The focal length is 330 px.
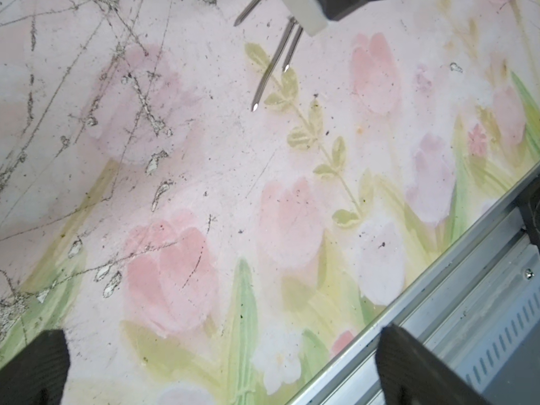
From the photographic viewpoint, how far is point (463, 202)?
0.350 meters

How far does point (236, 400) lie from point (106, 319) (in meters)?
0.105

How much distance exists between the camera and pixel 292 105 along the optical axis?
0.248m

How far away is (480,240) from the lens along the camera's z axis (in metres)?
0.364

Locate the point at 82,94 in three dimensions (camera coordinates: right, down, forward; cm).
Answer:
(-11.0, -5.9, 17.6)

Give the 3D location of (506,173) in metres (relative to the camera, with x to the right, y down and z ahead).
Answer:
(0.239, -0.032, 0.381)

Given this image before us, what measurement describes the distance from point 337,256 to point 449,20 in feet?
0.782

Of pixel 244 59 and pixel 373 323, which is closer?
pixel 244 59

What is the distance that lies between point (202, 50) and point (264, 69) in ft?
0.154

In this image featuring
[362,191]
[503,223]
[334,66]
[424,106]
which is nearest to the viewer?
[334,66]

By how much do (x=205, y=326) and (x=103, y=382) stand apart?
67mm

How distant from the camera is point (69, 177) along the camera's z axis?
177mm

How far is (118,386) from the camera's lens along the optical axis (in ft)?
0.665

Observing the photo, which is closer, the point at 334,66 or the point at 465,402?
the point at 465,402

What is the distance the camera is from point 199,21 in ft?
0.679

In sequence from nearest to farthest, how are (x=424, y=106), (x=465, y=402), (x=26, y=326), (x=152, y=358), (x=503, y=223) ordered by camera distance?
(x=465, y=402) → (x=26, y=326) → (x=152, y=358) → (x=424, y=106) → (x=503, y=223)

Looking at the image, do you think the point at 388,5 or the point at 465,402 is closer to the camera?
the point at 465,402

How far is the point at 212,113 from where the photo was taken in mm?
217

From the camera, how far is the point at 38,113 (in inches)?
6.53

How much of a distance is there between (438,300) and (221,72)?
27.1cm

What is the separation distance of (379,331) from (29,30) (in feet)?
1.057

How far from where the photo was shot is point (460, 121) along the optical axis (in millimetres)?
342

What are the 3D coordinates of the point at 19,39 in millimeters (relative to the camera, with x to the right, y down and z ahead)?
(-137, -83, 157)
